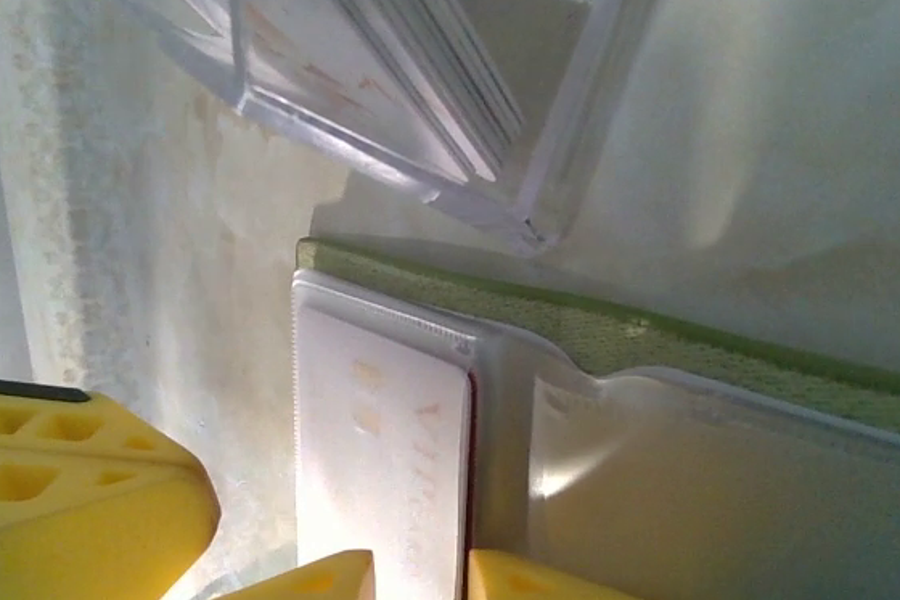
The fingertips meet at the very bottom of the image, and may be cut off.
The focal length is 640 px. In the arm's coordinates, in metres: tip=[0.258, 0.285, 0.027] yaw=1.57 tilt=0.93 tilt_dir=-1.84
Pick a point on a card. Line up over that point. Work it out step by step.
Card: at (383, 433)
Spot straight below the gripper: (508, 543)
Error right in the picture ≈ -0.032 m
Error up in the picture ≈ 0.010 m
Picture right, in the arm's axes = (cos(yaw), sin(yaw)) = (cos(1.57), sin(1.57)) = (0.001, 1.000)
Picture up, in the arm's axes = (-sin(yaw), cos(yaw)) = (-1.000, 0.001)
Move = error right × picture right + error up × picture up = -0.032 × (0.001, 1.000) + 0.010 × (-1.000, 0.001) = (-0.010, -0.032) m
Goal = tip + move = (0.258, 0.285) + (-0.010, -0.032) = (0.248, 0.253) m
Length of the move = √((-0.010)² + (-0.032)²) = 0.034 m
Lined up already (within 0.02 m)? 0.034 ≥ 0.02, so no
